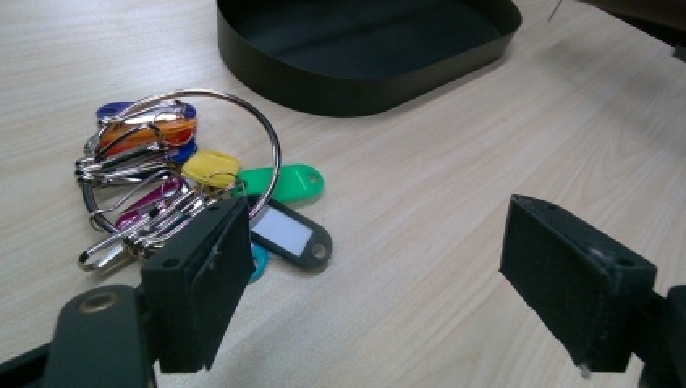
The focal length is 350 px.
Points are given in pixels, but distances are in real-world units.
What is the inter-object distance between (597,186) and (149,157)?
0.910 ft

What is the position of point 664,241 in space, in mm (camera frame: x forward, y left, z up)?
(221, -204, -30)

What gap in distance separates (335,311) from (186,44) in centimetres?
20.3

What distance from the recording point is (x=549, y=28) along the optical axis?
0.405 metres

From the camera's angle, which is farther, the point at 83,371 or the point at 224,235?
the point at 224,235

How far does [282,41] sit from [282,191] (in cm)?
14.4

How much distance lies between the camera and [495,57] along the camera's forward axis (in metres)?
0.312

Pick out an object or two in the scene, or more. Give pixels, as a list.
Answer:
- large steel ring [277, 147]

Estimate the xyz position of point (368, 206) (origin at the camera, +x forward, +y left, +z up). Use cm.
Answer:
(18.8, -1.3, -0.6)

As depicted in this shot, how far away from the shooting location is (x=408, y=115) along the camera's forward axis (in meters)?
0.243

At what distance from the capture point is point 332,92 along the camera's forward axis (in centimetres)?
20.9

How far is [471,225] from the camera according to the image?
0.195 m

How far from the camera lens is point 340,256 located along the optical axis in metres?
0.166

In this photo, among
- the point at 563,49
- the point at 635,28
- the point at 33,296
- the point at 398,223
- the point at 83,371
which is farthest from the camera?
the point at 635,28

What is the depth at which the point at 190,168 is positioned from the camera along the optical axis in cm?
16.1

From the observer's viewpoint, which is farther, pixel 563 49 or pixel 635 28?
pixel 635 28

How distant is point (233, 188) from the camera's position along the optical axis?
0.159 metres

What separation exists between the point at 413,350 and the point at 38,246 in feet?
0.517
